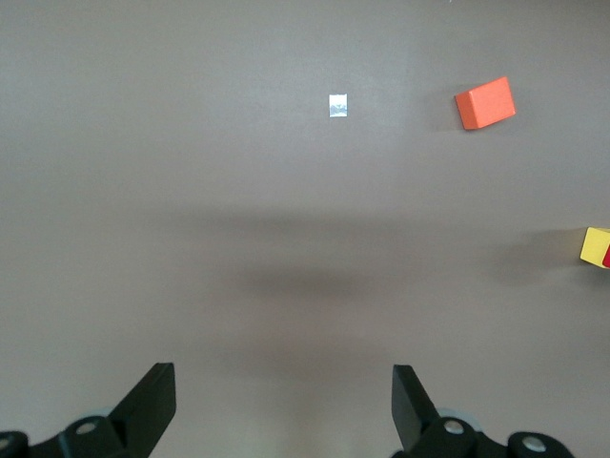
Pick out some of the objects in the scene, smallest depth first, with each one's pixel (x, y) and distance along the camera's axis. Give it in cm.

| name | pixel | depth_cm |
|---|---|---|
| orange block | [491, 102] | 46.4 |
| silver square sticker | [337, 103] | 50.5 |

